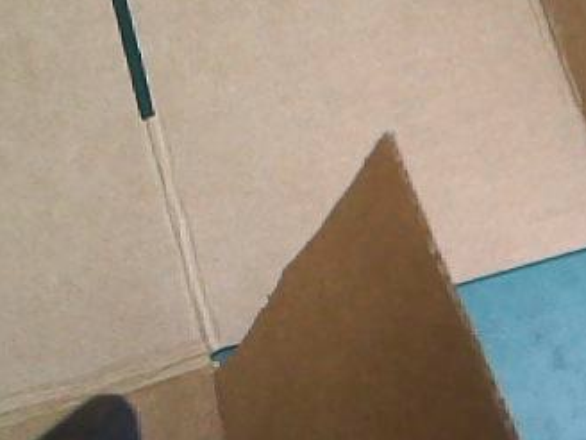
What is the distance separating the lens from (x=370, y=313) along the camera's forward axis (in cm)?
14.4

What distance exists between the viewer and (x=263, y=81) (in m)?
0.230

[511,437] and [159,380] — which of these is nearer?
[511,437]

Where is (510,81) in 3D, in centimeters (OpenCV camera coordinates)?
(5.7, -3.6, 22.7)

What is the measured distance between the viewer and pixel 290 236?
0.217 meters

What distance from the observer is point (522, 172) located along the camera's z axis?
220 millimetres

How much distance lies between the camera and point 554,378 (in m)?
0.204

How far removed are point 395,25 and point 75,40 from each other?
0.083 metres

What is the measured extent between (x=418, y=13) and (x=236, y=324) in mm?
96

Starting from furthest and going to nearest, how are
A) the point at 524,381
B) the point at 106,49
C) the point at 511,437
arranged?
the point at 106,49, the point at 524,381, the point at 511,437

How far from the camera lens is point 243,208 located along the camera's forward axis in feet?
0.719

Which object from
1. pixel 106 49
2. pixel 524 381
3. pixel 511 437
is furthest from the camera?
pixel 106 49

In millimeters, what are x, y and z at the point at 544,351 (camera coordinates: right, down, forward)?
(60, 31, 206)

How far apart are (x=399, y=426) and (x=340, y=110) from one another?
0.358 feet

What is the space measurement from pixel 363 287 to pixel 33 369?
97mm

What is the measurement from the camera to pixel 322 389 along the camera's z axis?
159 mm

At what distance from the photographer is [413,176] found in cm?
21.9

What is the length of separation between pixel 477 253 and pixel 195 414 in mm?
77

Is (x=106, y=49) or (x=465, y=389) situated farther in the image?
(x=106, y=49)

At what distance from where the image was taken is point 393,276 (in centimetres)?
13.8

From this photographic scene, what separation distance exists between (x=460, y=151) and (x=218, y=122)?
0.062 metres

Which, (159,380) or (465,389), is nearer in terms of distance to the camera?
(465,389)

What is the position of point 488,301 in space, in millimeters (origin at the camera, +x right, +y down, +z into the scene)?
(47, 20, 211)
